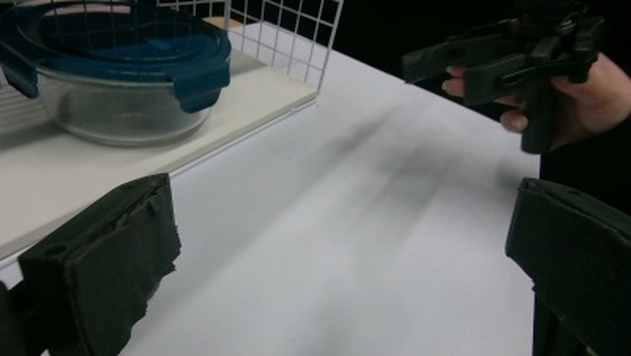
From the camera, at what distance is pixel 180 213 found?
237 mm

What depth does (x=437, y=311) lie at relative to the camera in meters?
0.225

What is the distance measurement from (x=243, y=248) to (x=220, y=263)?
0.020m

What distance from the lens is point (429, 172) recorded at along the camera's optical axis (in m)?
0.360

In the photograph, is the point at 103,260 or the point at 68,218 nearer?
the point at 103,260

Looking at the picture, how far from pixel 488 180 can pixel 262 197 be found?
254 mm

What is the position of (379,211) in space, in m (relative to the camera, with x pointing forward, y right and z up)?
(0.290, 0.054, -0.029)

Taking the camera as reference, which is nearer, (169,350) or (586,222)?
(586,222)

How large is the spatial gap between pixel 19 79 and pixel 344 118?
11.74 inches

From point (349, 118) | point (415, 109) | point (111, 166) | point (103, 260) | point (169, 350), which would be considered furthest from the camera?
point (415, 109)

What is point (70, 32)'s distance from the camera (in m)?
0.237

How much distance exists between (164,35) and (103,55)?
6.3cm

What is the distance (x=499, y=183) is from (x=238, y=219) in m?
0.290

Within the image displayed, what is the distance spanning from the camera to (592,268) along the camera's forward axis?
6.8cm

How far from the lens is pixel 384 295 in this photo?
0.224 metres

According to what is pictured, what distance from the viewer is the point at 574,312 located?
72 mm

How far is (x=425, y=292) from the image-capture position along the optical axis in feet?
0.771

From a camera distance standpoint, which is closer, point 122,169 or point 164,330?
point 164,330

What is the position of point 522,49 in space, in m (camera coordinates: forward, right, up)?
(0.265, 0.160, 0.099)

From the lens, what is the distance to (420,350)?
20.1 cm

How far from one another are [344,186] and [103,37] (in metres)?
0.221

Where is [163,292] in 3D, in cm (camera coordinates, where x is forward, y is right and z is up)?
(19.1, -8.6, -6.4)

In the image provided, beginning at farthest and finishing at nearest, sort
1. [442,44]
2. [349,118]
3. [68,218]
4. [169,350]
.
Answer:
1. [349,118]
2. [442,44]
3. [68,218]
4. [169,350]
